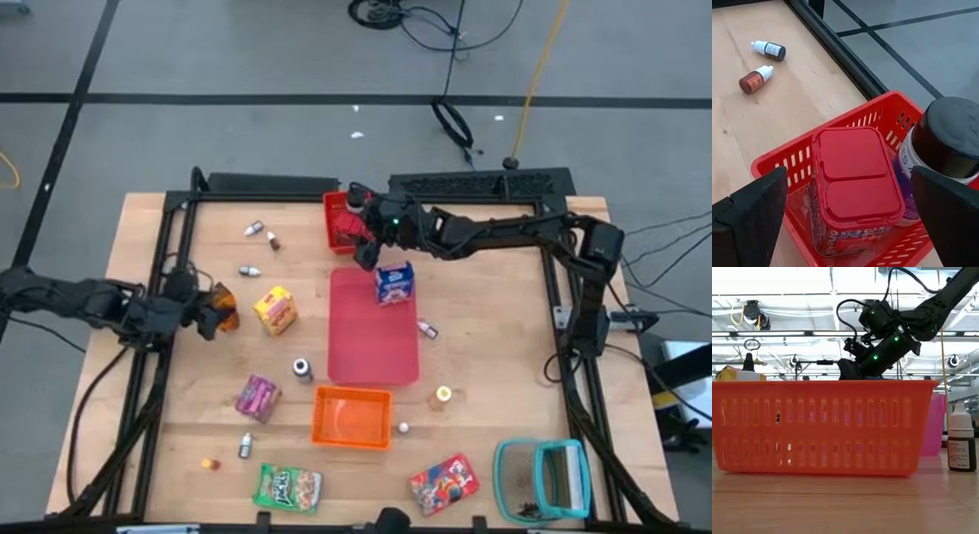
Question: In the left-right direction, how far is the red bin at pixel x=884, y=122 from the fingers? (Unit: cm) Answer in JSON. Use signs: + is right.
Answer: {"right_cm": 4.8}

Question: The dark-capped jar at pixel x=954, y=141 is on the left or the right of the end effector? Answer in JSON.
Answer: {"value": "right"}

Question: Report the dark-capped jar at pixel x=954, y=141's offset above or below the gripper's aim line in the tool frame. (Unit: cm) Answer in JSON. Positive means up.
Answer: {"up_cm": 0.9}

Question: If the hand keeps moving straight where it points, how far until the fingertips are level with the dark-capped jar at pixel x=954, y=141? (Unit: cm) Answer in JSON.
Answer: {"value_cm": 1.9}

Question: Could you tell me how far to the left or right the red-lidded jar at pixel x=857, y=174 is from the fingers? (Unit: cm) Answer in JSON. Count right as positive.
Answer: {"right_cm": 0.8}

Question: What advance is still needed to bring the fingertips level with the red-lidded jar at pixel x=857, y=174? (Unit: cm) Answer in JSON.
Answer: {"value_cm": 2.7}

